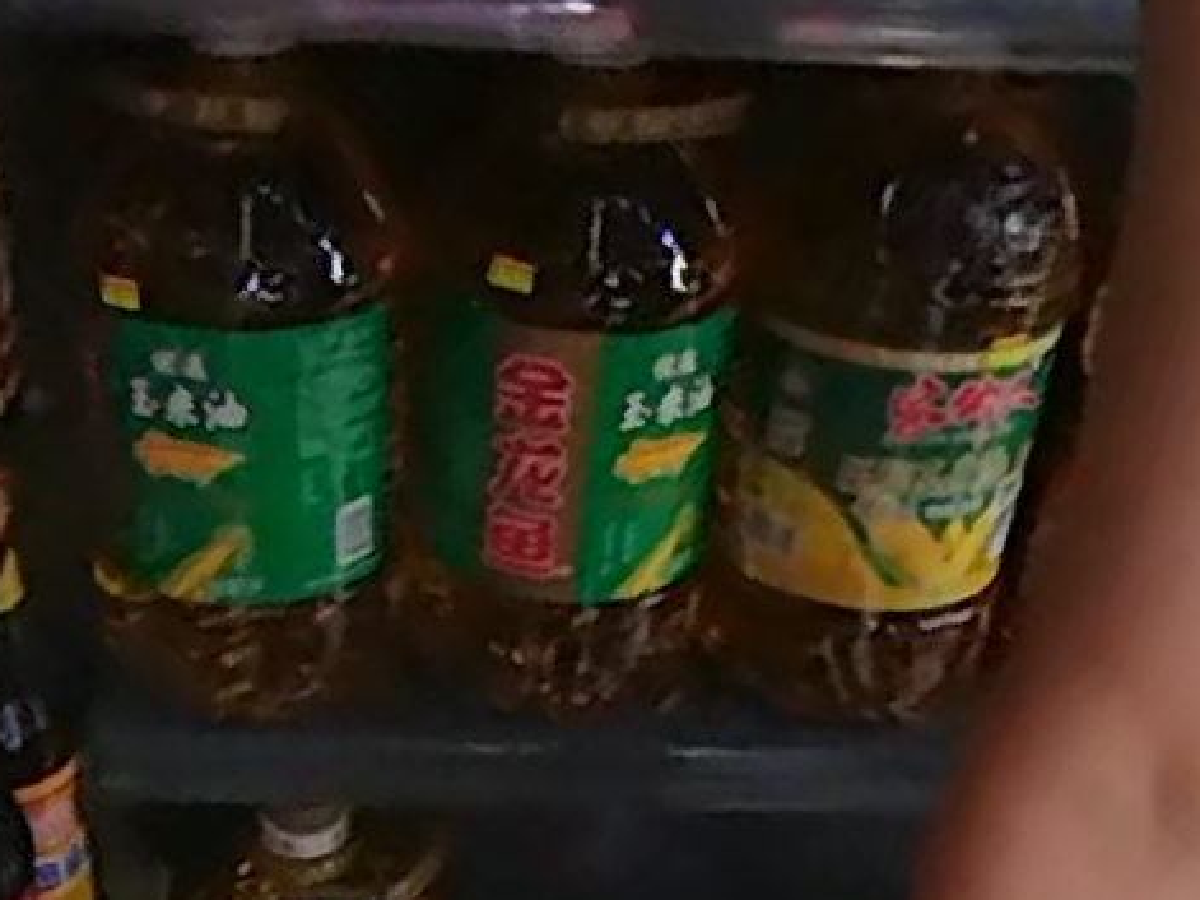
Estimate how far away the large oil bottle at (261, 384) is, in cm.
81.0
